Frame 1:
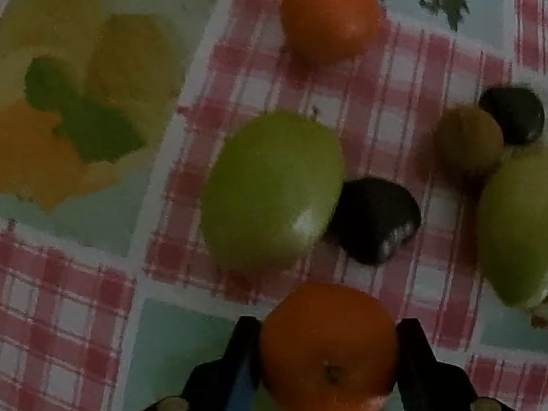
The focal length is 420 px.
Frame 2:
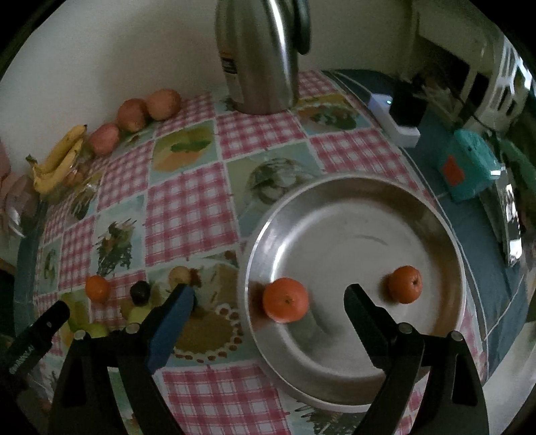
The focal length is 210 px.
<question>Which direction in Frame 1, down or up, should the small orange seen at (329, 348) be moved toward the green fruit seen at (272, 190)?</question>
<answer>up</answer>
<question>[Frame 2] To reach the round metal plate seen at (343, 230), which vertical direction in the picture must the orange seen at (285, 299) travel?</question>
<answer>up</answer>
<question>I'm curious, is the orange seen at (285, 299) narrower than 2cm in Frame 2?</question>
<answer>No.</answer>
